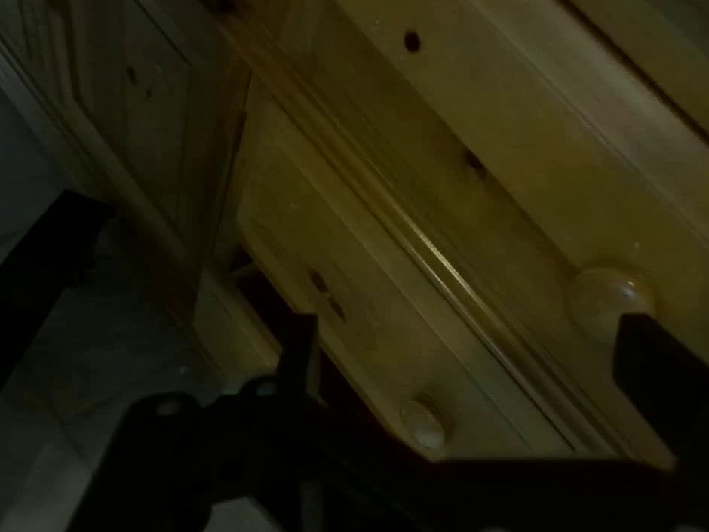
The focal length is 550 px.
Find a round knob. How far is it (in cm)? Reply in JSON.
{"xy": [611, 293], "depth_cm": 27.5}
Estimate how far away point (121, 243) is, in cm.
86.1
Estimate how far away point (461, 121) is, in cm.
30.1
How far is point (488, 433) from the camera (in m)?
0.41
